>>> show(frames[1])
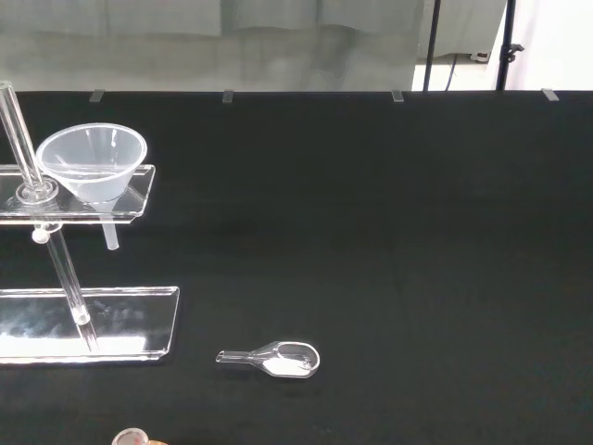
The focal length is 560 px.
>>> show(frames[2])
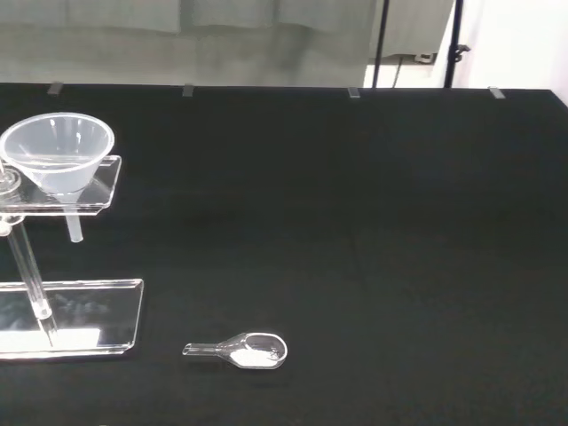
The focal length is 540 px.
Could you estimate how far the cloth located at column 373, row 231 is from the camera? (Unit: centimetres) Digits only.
74

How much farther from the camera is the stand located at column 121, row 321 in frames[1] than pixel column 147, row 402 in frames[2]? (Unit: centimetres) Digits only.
11

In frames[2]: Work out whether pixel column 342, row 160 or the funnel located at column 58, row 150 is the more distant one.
pixel column 342, row 160

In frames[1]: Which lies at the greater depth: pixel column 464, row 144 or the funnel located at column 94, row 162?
pixel column 464, row 144

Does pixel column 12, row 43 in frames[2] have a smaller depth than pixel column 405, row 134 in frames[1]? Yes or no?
No

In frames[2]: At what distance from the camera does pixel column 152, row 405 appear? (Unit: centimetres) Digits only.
52

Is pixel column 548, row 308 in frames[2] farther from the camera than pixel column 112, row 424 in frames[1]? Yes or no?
Yes

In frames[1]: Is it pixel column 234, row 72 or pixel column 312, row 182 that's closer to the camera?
pixel column 312, row 182

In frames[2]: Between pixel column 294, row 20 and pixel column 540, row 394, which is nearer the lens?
pixel column 540, row 394

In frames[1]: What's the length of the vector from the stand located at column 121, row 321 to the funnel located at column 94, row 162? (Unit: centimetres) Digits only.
20

